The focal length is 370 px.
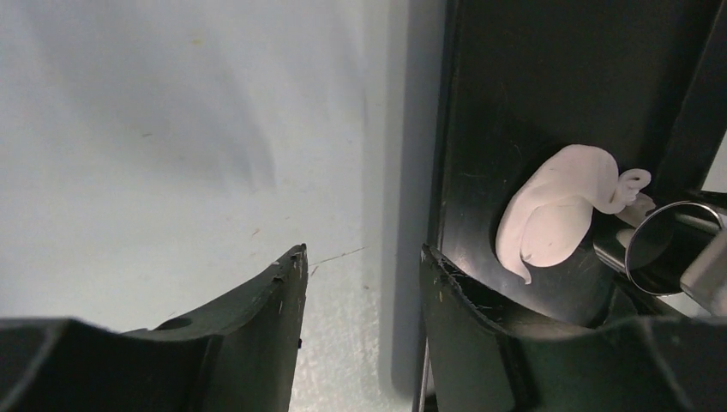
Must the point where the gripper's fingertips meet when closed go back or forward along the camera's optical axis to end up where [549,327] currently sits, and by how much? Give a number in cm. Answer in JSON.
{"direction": "back", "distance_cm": 8.0}

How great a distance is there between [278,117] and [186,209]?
0.052 metres

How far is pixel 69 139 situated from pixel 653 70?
1.028 ft

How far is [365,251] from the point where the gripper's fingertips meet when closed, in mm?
46

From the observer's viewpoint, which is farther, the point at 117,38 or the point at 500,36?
the point at 500,36

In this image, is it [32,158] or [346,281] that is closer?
[32,158]

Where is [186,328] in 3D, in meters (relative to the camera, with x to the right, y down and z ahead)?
(-0.034, 0.023, 0.068)

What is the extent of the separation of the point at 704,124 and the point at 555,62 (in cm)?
15.8

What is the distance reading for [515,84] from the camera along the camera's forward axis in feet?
0.633

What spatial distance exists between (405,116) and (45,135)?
5.37 inches

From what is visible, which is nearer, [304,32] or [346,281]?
[304,32]

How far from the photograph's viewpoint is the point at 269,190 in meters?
0.160

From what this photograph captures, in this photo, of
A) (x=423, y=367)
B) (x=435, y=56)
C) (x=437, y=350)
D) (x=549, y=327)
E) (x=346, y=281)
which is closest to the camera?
(x=549, y=327)

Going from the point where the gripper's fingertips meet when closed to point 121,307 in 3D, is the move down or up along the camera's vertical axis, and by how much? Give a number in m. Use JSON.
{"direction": "down", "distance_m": 0.023}

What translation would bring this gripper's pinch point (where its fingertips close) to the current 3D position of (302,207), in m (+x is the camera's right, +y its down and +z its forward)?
(-0.028, -0.019, 0.020)

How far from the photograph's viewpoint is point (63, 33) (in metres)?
0.112

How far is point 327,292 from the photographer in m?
0.195

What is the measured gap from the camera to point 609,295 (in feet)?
1.076

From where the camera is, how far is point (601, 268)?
30.7cm

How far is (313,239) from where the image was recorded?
0.586 ft

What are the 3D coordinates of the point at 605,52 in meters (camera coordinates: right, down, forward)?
(0.138, -0.089, 0.211)

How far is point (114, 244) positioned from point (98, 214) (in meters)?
0.013

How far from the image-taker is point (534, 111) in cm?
20.5

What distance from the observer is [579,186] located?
0.778 feet

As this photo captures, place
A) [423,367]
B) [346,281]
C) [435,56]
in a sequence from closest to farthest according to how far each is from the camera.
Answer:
[435,56] → [346,281] → [423,367]

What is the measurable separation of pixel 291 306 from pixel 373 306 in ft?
0.358

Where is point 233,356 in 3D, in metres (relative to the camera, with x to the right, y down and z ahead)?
(-0.023, 0.026, 0.063)
